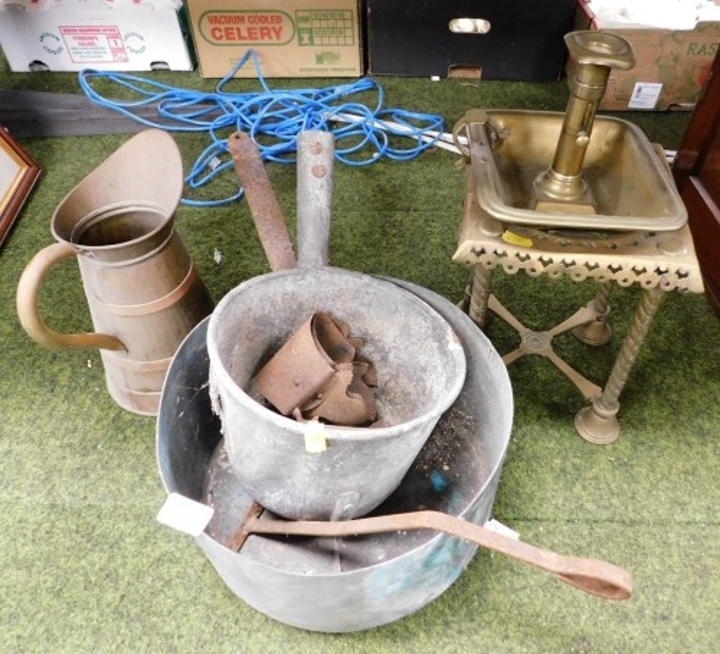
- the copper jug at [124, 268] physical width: 0.3 m.
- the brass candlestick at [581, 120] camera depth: 1.4 m.
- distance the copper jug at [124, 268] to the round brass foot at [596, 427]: 0.8 m.
